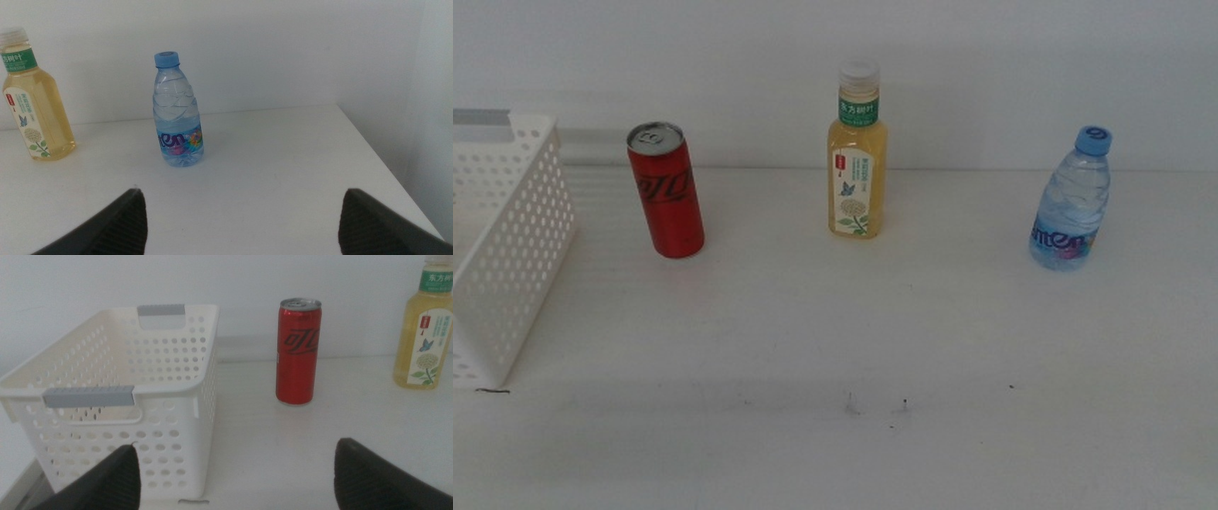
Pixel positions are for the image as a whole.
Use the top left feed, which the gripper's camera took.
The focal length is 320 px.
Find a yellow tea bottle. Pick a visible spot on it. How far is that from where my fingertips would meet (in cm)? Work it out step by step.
Where the fingertips would meet: at (244, 212), depth ≈ 11.9 cm
Yellow tea bottle: at (31, 95), depth ≈ 47.8 cm
Ahead = object depth - fingertip depth = 47.8 - 11.9 = 35.9 cm
Right of the fingertips ≈ -29.6 cm
Down from the fingertips ≈ -7.8 cm
Straight-line distance = √(ahead² + right² + down²) = √(35.9² + (-29.6)² + (-7.8)²) = 47.2 cm
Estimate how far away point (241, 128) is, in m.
0.589
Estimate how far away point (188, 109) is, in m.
0.450
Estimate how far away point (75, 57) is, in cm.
60.0
